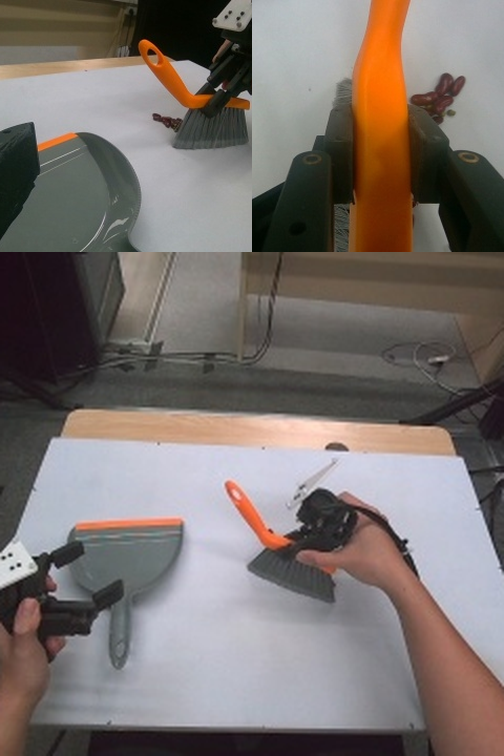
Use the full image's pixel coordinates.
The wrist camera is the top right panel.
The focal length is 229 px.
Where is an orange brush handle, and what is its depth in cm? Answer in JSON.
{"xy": [381, 105], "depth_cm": 8.0}
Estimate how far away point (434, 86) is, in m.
0.154
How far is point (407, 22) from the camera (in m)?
0.165
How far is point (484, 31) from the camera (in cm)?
15.7
